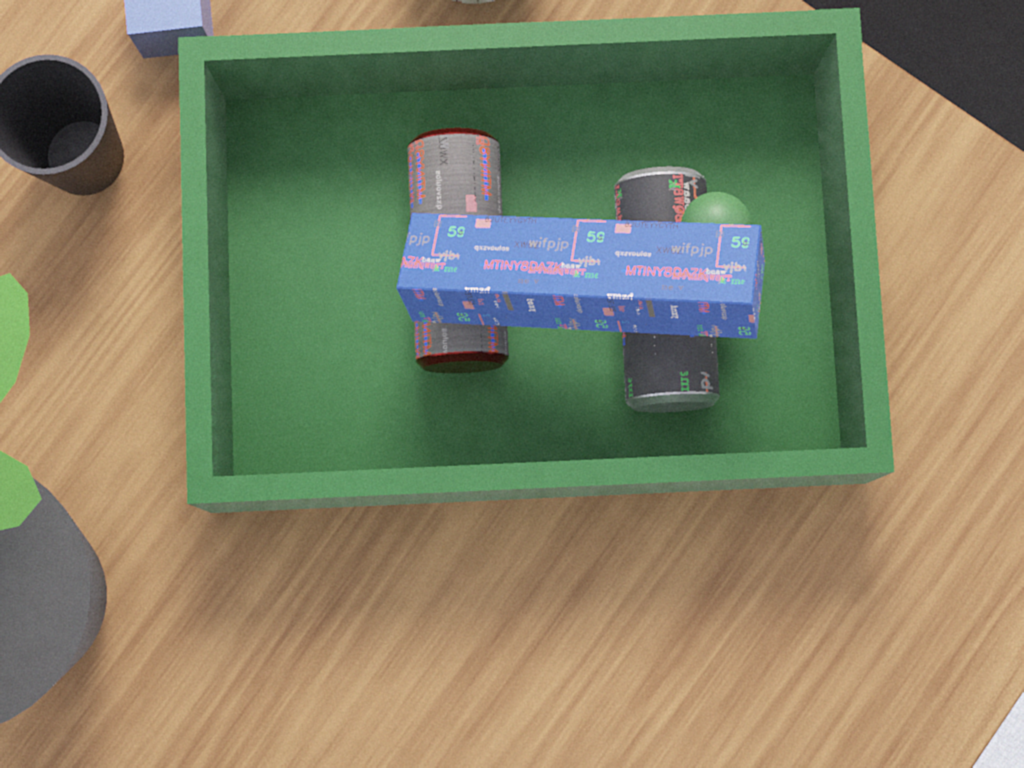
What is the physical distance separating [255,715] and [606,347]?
0.959 ft

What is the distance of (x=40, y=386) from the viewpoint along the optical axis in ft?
3.305

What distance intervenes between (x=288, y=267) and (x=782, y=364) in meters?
0.295

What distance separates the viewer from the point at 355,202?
102.0 centimetres

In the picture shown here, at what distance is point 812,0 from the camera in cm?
183.1

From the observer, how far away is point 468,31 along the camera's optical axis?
96.0 cm

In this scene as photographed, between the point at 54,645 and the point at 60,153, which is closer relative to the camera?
the point at 54,645

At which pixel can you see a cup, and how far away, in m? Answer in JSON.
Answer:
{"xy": [59, 125], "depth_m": 1.020}

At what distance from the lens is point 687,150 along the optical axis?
102.4 centimetres

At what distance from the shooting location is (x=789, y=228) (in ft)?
3.338

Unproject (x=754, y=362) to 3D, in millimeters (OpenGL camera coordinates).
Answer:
(142, 13, -1006)

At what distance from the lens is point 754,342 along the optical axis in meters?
1.008

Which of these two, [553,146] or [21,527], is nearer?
[21,527]

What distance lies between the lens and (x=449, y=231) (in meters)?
0.924

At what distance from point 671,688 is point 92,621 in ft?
1.065

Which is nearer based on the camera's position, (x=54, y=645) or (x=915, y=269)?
(x=54, y=645)

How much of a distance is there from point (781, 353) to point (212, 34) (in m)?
0.389

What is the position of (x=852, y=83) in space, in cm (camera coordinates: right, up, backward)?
(18.9, 16.7, -95.5)
